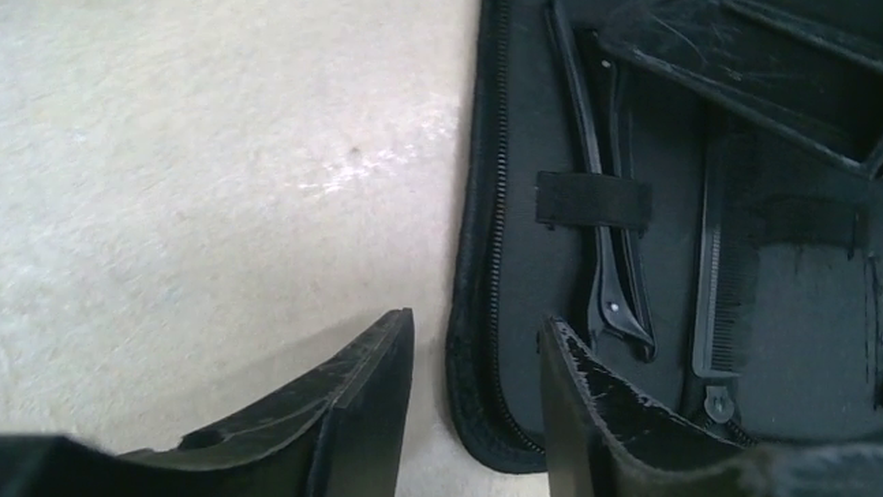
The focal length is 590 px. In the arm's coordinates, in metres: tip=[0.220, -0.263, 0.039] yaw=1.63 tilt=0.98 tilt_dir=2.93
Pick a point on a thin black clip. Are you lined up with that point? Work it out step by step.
Thin black clip: pixel (609, 256)
Spot straight below the gripper: (443, 319)
Offset right in the image ≈ 0.051 m
Offset up in the image ≈ 0.020 m
Image right, in the arm's axes = (cos(yaw), sin(yaw)) = (cos(1.63), sin(1.63)) = (-0.059, 0.998)
Image up, in the arm's axes = (-sin(yaw), cos(yaw)) = (-0.998, -0.059)
Move = offset right × image right + offset up × image up = 0.051 × (-0.059, 0.998) + 0.020 × (-0.998, -0.059) = (-0.023, 0.050) m
New position = tip + move = (0.220, -0.263) + (-0.023, 0.050) = (0.197, -0.213) m
Length of the move = √((-0.023)² + 0.050²) = 0.055 m
Lined up (within 0.02 m)? 0.055 ≥ 0.02, so no
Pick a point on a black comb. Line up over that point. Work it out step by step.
Black comb: pixel (715, 283)
Spot straight below the gripper: (443, 319)
Offset right in the image ≈ 0.095 m
Offset up in the image ≈ 0.011 m
Image right, in the arm's axes = (cos(yaw), sin(yaw)) = (cos(1.63), sin(1.63)) = (-0.059, 0.998)
Image up, in the arm's axes = (-sin(yaw), cos(yaw)) = (-0.998, -0.059)
Move = offset right × image right + offset up × image up = 0.095 × (-0.059, 0.998) + 0.011 × (-0.998, -0.059) = (-0.017, 0.094) m
New position = tip + move = (0.220, -0.263) + (-0.017, 0.094) = (0.203, -0.169) m
Length of the move = √((-0.017)² + 0.094²) = 0.096 m
Lined up before moving (within 0.02 m)? 0.096 ≥ 0.02, so no
